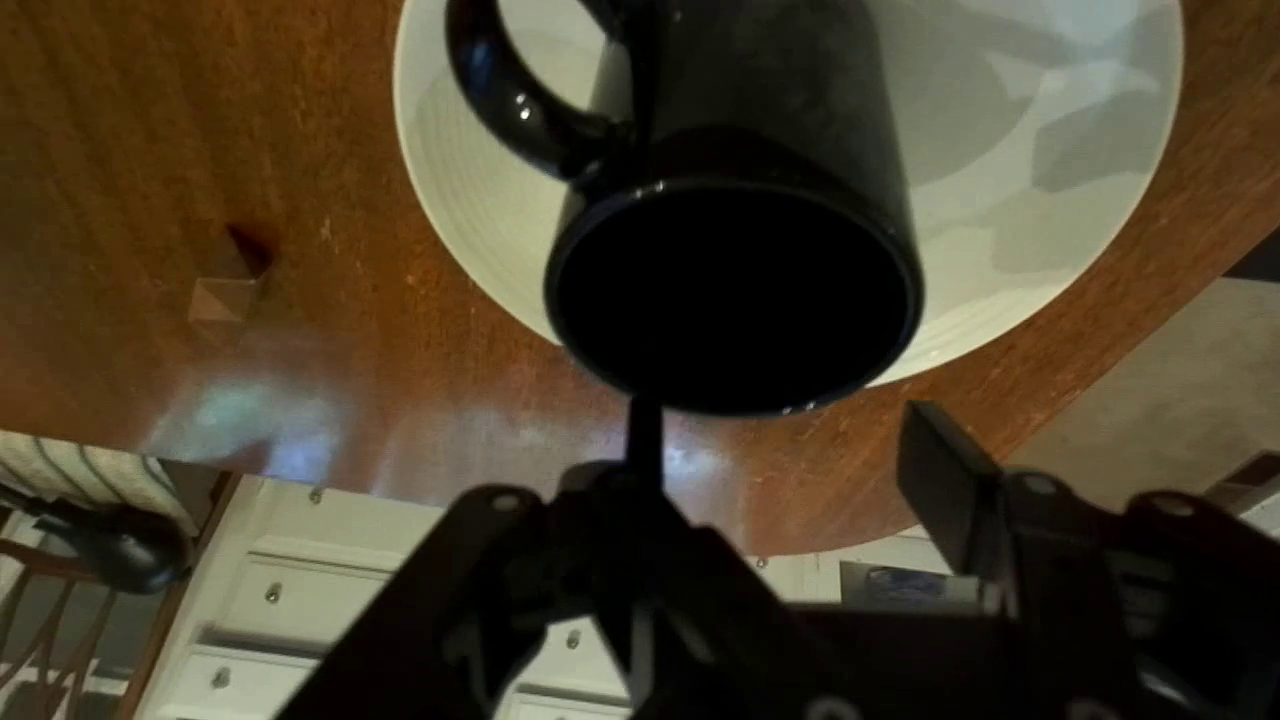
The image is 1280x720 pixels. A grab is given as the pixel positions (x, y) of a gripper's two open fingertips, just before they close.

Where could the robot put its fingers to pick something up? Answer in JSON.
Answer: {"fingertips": [[181, 268], [282, 311]]}

